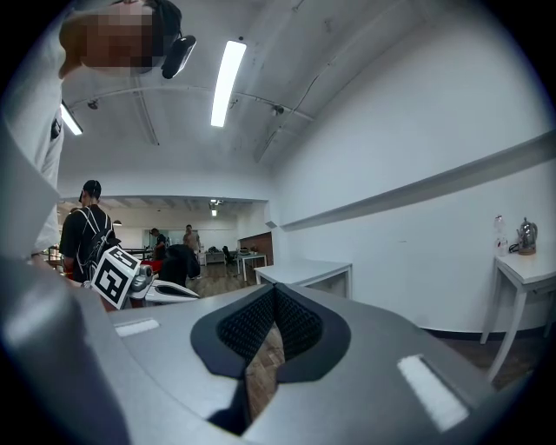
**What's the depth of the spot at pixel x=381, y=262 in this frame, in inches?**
47.1 in

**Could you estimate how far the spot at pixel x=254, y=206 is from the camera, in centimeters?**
535.3 cm

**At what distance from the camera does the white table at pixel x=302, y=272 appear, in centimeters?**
148.1 cm

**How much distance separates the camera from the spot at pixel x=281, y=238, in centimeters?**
311.6 cm

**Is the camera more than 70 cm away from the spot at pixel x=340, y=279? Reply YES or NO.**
YES

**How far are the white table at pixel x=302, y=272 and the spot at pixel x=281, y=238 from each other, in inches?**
65.3 in

